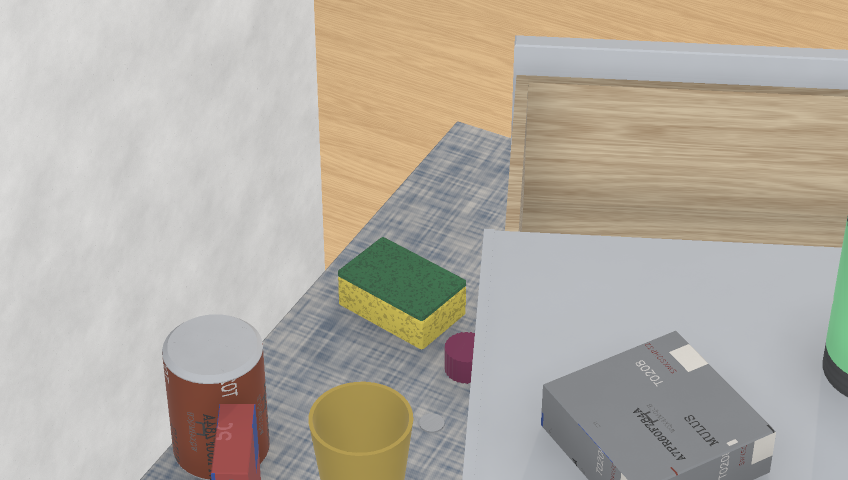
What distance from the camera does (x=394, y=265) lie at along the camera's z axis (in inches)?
65.09

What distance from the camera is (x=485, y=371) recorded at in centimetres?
103.3

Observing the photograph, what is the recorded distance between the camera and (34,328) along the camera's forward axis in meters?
1.624

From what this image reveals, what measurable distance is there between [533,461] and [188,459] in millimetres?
575

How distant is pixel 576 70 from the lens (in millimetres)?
1285

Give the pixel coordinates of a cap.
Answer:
(459, 356)

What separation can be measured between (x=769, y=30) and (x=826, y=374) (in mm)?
2114

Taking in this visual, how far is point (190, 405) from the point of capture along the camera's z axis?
146.6 centimetres

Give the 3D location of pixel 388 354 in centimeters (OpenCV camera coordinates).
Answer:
(-2.9, 9.3, 162.6)

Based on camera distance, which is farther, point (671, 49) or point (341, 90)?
point (341, 90)

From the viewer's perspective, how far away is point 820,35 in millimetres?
3070

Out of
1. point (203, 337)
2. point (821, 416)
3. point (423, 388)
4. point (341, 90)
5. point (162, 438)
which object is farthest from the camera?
point (341, 90)

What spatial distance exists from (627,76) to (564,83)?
1.61 inches

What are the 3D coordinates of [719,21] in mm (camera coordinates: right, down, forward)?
(457, -338, 3100)

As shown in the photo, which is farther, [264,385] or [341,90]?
[341,90]

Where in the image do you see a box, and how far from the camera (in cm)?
(656, 418), 96.5 cm

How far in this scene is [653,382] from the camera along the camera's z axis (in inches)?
38.74

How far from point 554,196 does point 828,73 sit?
0.199 metres

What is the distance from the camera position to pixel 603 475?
0.956 m
